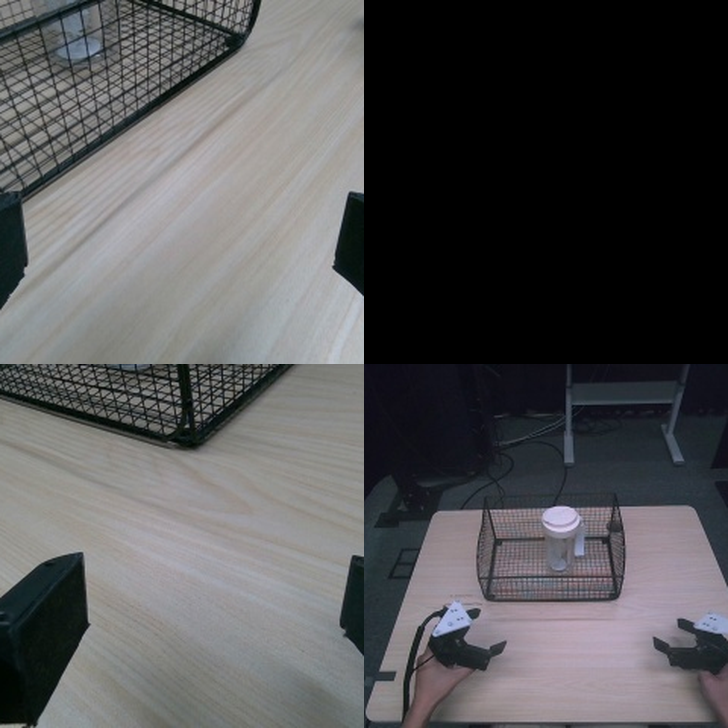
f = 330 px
Is the surface at (141, 119) nearer the camera than the surface at (313, 234) is?
[a] No
[b] Yes
[a] No
Of the surface at (148, 337) and the surface at (182, 50), which has the smaller depth?
[a] the surface at (148, 337)
[b] the surface at (182, 50)
[a] the surface at (148, 337)
Are the camera and the surface at (234, 137) separated by more than 500 mm?
[a] Yes
[b] No
[b] No
How far away from the viewer does the surface at (138, 229) sit?
[a] 206 mm
[b] 105 mm
[a] 206 mm
How far off is the surface at (160, 214) from whoever took this picture?
[a] 128 mm
[b] 215 mm
[c] 45 mm
[d] 76 mm
[b] 215 mm
